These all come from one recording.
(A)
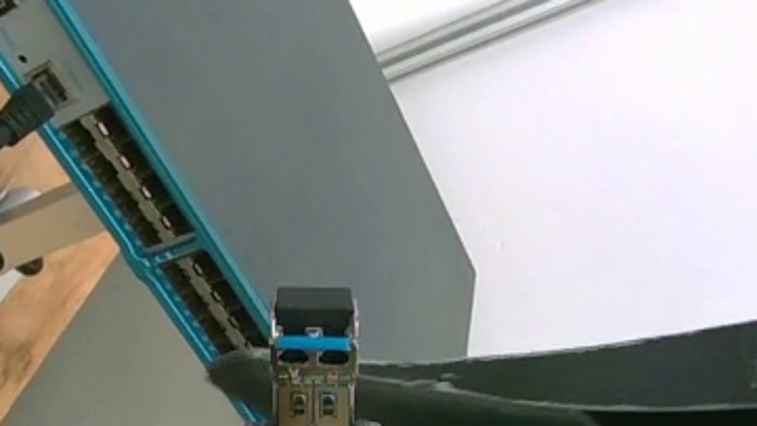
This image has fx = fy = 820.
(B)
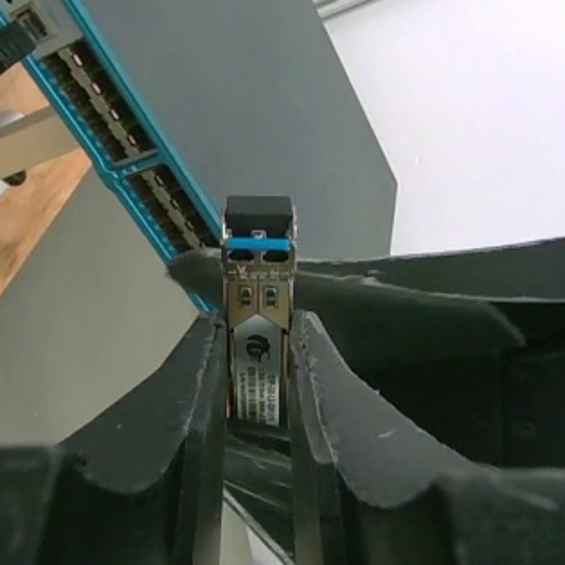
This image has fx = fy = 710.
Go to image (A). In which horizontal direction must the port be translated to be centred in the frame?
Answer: right
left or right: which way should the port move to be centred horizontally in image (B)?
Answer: right
